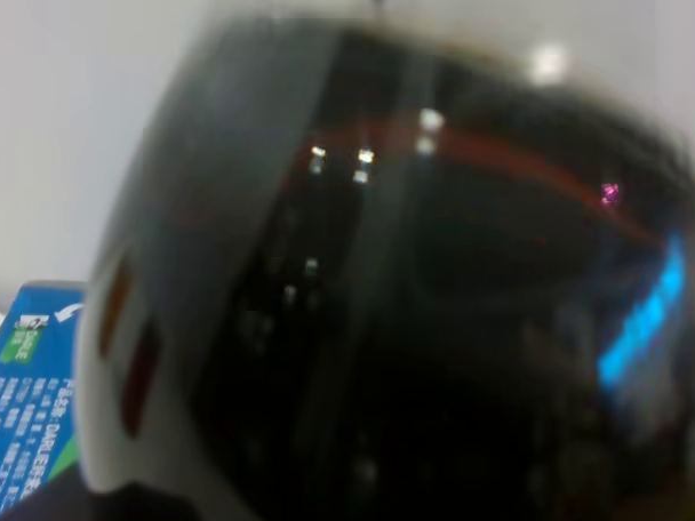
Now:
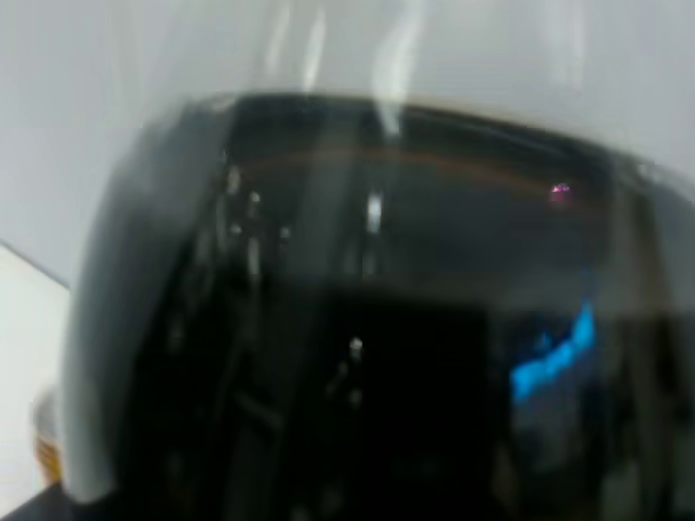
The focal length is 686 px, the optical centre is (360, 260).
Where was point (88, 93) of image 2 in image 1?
out of view
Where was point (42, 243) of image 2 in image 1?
out of view
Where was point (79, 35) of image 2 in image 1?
out of view
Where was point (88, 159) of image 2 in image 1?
out of view
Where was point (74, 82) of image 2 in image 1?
out of view
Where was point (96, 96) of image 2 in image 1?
out of view
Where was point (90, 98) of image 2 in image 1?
out of view
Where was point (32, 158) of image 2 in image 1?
out of view
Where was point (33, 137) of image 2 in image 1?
out of view
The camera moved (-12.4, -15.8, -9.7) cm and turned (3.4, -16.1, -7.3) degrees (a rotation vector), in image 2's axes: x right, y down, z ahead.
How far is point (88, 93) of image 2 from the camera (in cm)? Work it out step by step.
Same point in image 1: out of view, so can't triangulate
Depth by eye ≈ 51.6 cm
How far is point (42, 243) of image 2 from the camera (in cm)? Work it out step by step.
Same point in image 1: out of view, so can't triangulate
Depth by eye ≈ 65.2 cm
